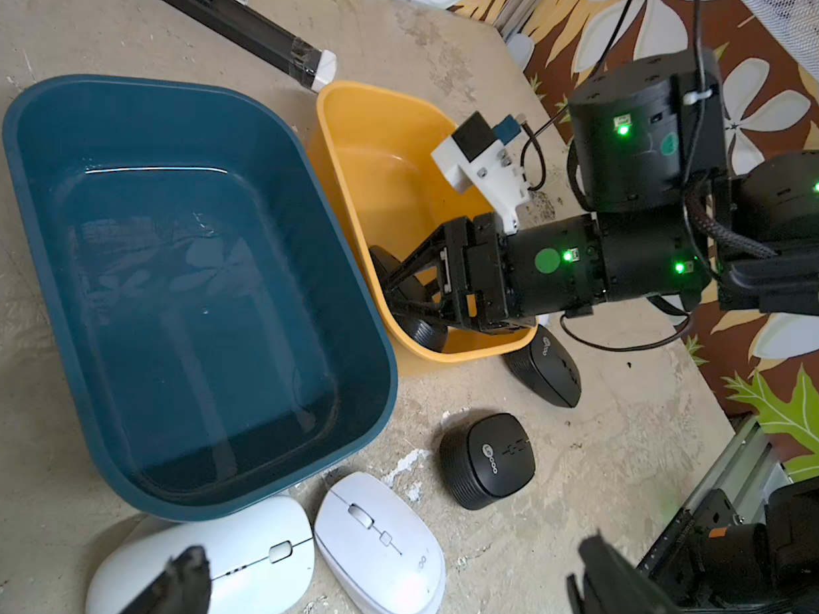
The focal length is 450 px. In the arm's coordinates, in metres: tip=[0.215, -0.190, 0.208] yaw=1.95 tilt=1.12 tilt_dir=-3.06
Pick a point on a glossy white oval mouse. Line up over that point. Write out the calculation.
Glossy white oval mouse: at (247, 561)
Going straight down, the gripper lands at: (227, 597)
Offset right in the picture ≈ 0.007 m
Offset up in the picture ≈ 0.014 m
Picture right, in the arm's axes = (cos(yaw), sin(yaw)) = (cos(1.95), sin(1.95)) = (-0.370, 0.929)
Picture up, in the arm's axes = (-sin(yaw), cos(yaw)) = (-0.929, -0.370)
Move = offset right × picture right + offset up × picture up = 0.007 × (-0.370, 0.929) + 0.014 × (-0.929, -0.370) = (-0.016, 0.001) m
Target = tip + move = (0.215, -0.190) + (-0.016, 0.001) = (0.199, -0.189) m
Distance to move = √((-0.016)² + 0.001²) = 0.016 m
Lined up before the move (within 0.02 m)? 0.016 < 0.02, so yes
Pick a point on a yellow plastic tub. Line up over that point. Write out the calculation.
Yellow plastic tub: at (378, 154)
Going straight down, the gripper lands at: (227, 597)
Offset right in the picture ≈ 0.078 m
Offset up in the picture ≈ 0.363 m
Picture right, in the arm's axes = (cos(yaw), sin(yaw)) = (cos(1.95), sin(1.95)) = (-0.370, 0.929)
Picture up, in the arm's axes = (-sin(yaw), cos(yaw)) = (-0.929, -0.370)
Move = offset right × picture right + offset up × picture up = 0.078 × (-0.370, 0.929) + 0.363 × (-0.929, -0.370) = (-0.366, -0.062) m
Target = tip + move = (0.215, -0.190) + (-0.366, -0.062) = (-0.151, -0.252) m
Distance to move = √((-0.366)² + (-0.062)²) = 0.371 m
Lined up before the move (within 0.02 m)? 0.371 ≥ 0.02, so no
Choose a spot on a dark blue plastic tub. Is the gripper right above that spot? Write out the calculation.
Dark blue plastic tub: at (183, 284)
Going straight down, the gripper lands at: (227, 597)
Offset right in the picture ≈ -0.058 m
Offset up in the picture ≈ 0.168 m
Picture right, in the arm's axes = (cos(yaw), sin(yaw)) = (cos(1.95), sin(1.95)) = (-0.370, 0.929)
Picture up, in the arm's axes = (-sin(yaw), cos(yaw)) = (-0.929, -0.370)
Move = offset right × picture right + offset up × picture up = -0.058 × (-0.370, 0.929) + 0.168 × (-0.929, -0.370) = (-0.135, -0.116) m
Target = tip + move = (0.215, -0.190) + (-0.135, -0.116) = (0.080, -0.306) m
Distance to move = √((-0.135)² + (-0.116)²) = 0.178 m
Lined up (within 0.02 m)? 0.178 ≥ 0.02, so no
